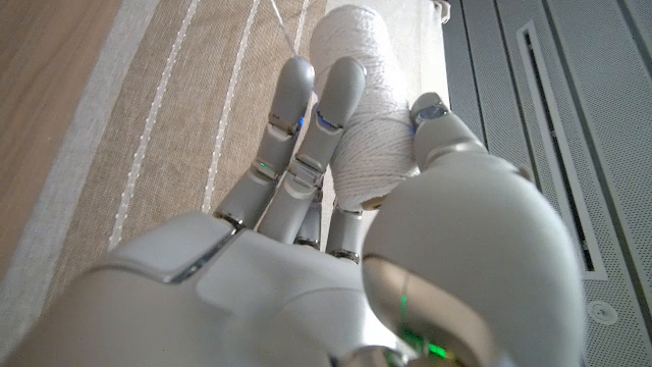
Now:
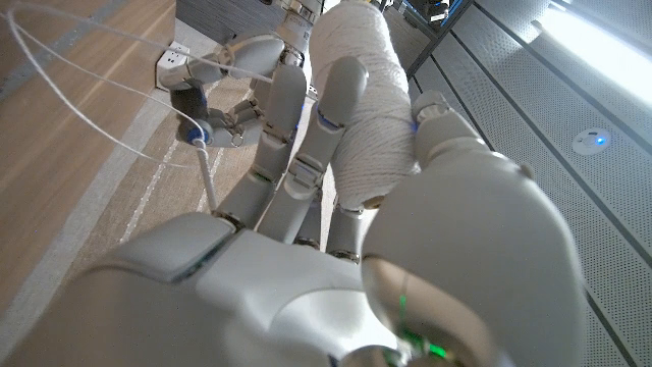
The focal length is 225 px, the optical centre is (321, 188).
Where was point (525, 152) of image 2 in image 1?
out of view
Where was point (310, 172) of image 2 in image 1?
moved
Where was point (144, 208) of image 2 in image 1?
[162, 100]
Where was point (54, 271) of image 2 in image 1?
[74, 168]
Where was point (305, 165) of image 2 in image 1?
moved
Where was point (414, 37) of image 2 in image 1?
out of view
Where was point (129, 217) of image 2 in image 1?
[147, 110]
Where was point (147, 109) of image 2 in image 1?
out of view
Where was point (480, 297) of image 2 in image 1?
on the gripper
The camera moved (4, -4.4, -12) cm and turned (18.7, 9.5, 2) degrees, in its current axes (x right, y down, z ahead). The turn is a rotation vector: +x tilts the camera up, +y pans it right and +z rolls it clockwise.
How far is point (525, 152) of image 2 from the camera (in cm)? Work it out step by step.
Same point in image 1: out of view, so can't triangulate
Depth by eye: about 102.9 cm
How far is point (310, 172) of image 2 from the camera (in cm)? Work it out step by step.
Same point in image 1: it moved, so can't triangulate
Depth by eye: about 10.0 cm
